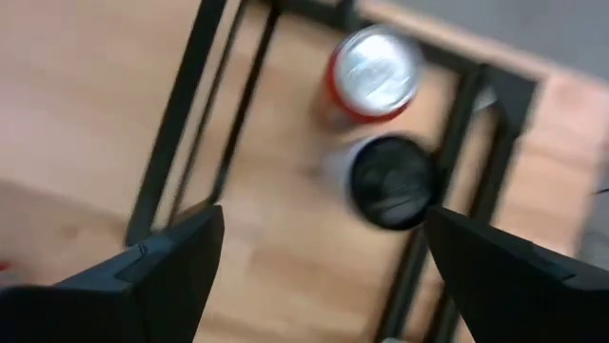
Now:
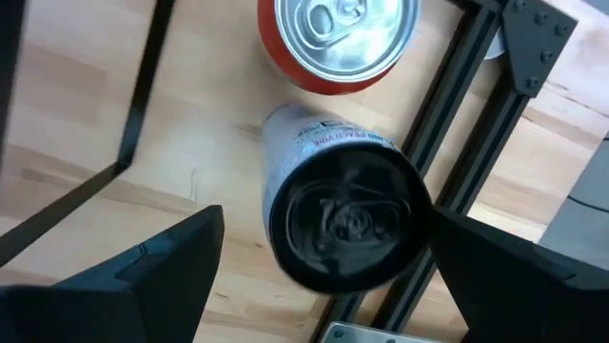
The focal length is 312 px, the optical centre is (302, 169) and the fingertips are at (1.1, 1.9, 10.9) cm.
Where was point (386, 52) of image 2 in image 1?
[403, 95]
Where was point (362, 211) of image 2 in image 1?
[399, 175]
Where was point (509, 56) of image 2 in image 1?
[501, 103]
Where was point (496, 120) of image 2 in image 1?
[500, 150]
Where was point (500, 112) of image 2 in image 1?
[503, 144]
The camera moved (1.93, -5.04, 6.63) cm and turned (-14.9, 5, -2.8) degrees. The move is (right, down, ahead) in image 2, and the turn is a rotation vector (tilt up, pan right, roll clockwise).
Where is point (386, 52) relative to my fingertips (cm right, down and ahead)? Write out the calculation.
Match in image 1: (403, 95)
Lens distortion: small
With the camera's turn undone = (403, 95) rotated by (14.9, -5, 2.8) degrees = (388, 10)
Disparity in y = 10 - 52 = -42 px
Pixels from centre = 10 - 169 = -159 px
Depth = (focal length * move down - pixels from centre * move ahead) / disparity = (312 * (-5.04) - (-159) * 6.63) / (-42) = (-1572.48 - (-1054.17)) / (-42) = -518.31 / (-42) = 12.3 cm
Right of the camera = (x - centre x) * depth / focal length = (386 - 302) * 12.3 / 312 = 3.3 cm
Down from the camera = (y - centre y) * depth / focal length = (52 - 169) * 12.3 / 312 = -4.6 cm
From the fingertips = (right, down, depth) - fingertips = (3.3, -4.6, 12.3) - (1.1, 1.9, 10.9) = (2.2, -6.5, 1.4) cm
If I closed now, would that point be between the fingertips? no
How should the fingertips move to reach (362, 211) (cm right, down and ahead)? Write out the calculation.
Match in image 1: (399, 175)
Lens distortion: small
With the camera's turn undone = (399, 175) rotated by (14.9, -5, 2.8) degrees = (374, 97)
Disparity in y = 97 - 211 = -114 px
Pixels from centre = 97 - 169 = -72 px
Depth = (focal length * move down - pixels from centre * move ahead) / disparity = (312 * (-5.04) - (-72) * 6.63) / (-114) = (-1572.48 - (-477.36)) / (-114) = -1095.12 / (-114) = 9.6 cm
Right of the camera = (x - centre x) * depth / focal length = (362 - 302) * 9.6 / 312 = 1.8 cm
Down from the camera = (y - centre y) * depth / focal length = (211 - 169) * 9.6 / 312 = 1.3 cm
From the fingertips = (right, down, depth) - fingertips = (1.8, 1.3, 9.6) - (1.1, 1.9, 10.9) = (0.7, -0.6, -1.3) cm
If I closed now, would that point be between the fingertips? yes
